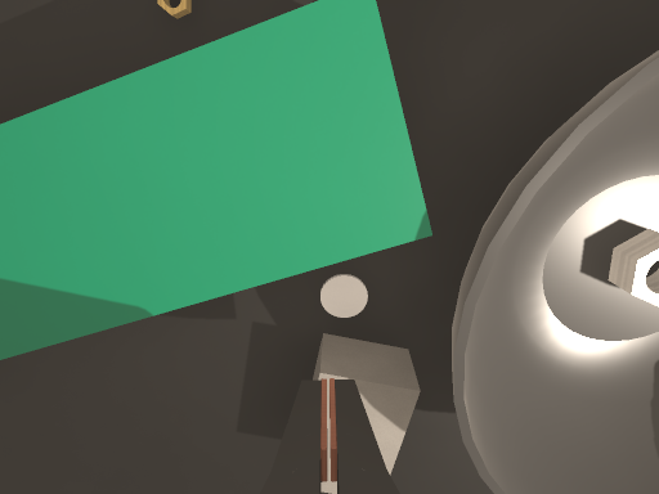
The nut @ (636, 265) is at a depth of 14.2 cm.
The spot at (32, 336) is at a depth of 11.8 cm.
The block @ (376, 386) is at a depth of 15.1 cm.
The coin @ (344, 296) is at a depth of 16.7 cm.
The spot at (654, 129) is at a depth of 13.0 cm.
The spot at (328, 218) is at a depth of 10.2 cm.
Measured point to point, the block @ (376, 386) and the coin @ (344, 296) are 4.0 cm apart.
With the spot at (251, 55) set to zero depth, the spot at (586, 418) sits at 7.4 cm.
